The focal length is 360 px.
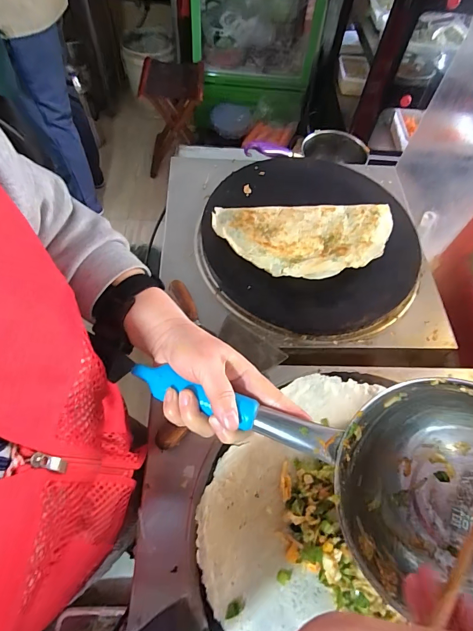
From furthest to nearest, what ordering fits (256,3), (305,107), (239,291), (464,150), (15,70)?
(305,107)
(256,3)
(464,150)
(15,70)
(239,291)

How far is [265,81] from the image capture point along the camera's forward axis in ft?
5.705

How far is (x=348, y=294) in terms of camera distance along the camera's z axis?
567 millimetres

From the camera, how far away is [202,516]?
40.3 cm

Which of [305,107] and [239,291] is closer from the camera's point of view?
[239,291]

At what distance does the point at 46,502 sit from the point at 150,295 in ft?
0.606

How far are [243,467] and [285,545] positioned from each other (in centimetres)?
9.2

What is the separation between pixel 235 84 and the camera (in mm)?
1724

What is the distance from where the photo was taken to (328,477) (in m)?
0.417

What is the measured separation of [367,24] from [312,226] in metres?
1.554

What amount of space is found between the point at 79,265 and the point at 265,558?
36.5cm

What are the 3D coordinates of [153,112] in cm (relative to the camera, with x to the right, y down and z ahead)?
(-42.1, -103.6, 182.3)

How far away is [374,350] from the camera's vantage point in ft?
1.876

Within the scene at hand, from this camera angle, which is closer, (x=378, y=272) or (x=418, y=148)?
(x=378, y=272)

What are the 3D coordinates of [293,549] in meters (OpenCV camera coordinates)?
(0.063, 0.258, 0.394)

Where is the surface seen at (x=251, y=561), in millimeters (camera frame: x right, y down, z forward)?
(16, 269, 390)

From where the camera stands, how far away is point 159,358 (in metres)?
0.327

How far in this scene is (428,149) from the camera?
1276 millimetres

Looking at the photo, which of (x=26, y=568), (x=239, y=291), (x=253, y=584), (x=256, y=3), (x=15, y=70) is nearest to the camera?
(x=26, y=568)

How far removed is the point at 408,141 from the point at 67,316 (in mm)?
1435

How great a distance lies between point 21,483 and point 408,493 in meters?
0.318

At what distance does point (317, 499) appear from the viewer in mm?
409
